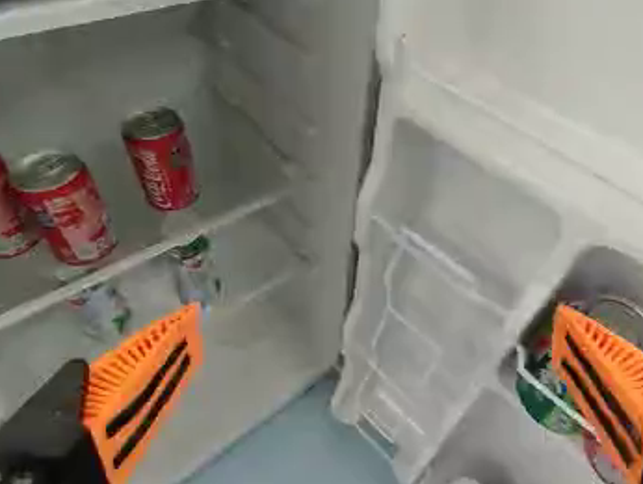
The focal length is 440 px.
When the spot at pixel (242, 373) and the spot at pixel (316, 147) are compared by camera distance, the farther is the spot at pixel (242, 373).
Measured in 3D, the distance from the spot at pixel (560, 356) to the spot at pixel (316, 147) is 14.9 in.
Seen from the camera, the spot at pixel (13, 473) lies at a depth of 4.4 in.
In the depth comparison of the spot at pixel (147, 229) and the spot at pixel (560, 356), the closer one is the spot at pixel (560, 356).
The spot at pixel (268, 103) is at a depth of 21.4 in.
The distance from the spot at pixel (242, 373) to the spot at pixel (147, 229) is 13.5 in.
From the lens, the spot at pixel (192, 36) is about 24.6 in away.
